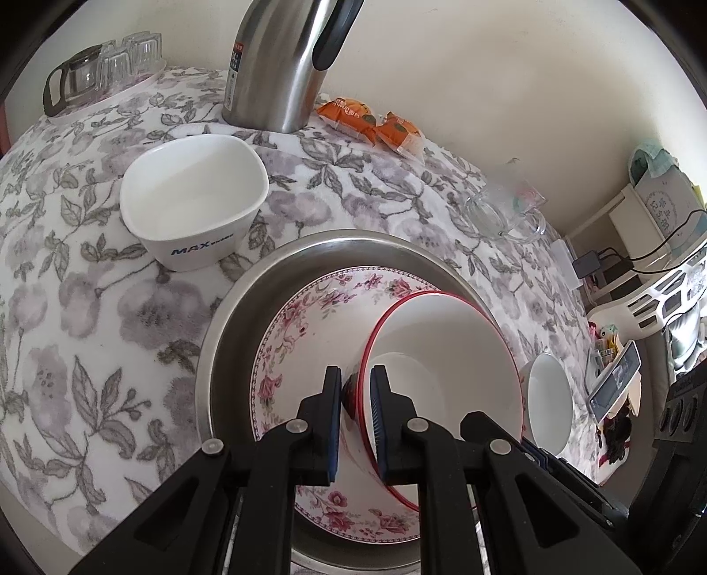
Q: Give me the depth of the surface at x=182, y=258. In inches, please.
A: 6.2 in
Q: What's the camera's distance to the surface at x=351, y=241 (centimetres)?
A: 18.6 cm
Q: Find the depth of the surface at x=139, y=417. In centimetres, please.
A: 12.9 cm
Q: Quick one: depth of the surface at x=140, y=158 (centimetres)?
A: 13.7 cm
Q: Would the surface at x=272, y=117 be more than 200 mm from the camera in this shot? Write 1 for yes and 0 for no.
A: 1
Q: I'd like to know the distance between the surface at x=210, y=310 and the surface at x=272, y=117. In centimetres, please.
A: 24.6 cm
